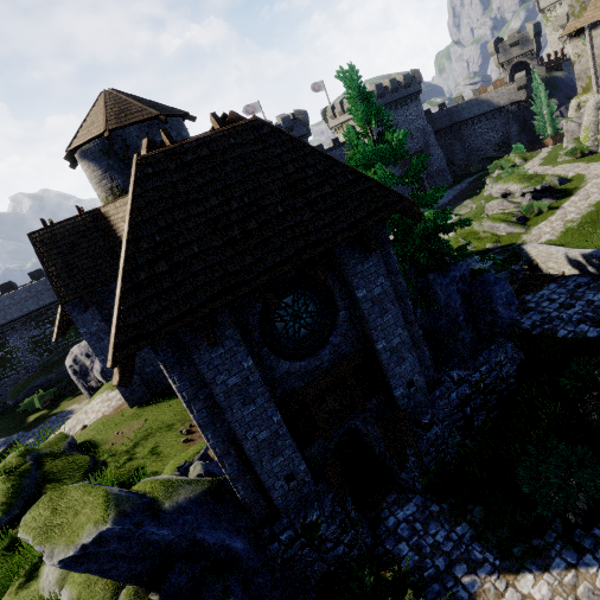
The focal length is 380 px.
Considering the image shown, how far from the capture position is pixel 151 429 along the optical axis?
16425mm

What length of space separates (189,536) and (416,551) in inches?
209

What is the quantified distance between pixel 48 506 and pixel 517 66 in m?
73.7

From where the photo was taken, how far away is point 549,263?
15308 millimetres

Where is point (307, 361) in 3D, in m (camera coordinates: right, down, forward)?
(0.23, 1.39, 9.07)

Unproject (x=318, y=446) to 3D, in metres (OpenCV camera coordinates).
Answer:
(0.51, 3.56, 9.69)

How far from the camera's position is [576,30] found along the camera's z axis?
92.7 feet

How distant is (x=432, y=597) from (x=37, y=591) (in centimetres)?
935

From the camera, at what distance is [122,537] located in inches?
308

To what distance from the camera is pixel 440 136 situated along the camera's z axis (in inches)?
2248

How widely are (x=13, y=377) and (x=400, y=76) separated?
59.1 meters

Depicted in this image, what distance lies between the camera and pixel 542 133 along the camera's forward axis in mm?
46622

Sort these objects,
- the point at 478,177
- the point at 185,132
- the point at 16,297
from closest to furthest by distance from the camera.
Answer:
the point at 185,132 < the point at 16,297 < the point at 478,177

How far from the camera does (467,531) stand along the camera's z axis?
939cm

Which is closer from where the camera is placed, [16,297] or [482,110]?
[16,297]

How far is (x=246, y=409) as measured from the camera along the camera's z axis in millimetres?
8341

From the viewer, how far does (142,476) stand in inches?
516

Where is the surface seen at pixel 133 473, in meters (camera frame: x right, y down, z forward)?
(-5.39, 5.63, 13.46)

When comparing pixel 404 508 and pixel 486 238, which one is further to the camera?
pixel 486 238

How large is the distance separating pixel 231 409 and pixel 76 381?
22509 millimetres

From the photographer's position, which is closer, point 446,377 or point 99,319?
point 446,377

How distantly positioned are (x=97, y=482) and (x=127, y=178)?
1245 centimetres

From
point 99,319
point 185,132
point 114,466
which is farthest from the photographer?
point 185,132
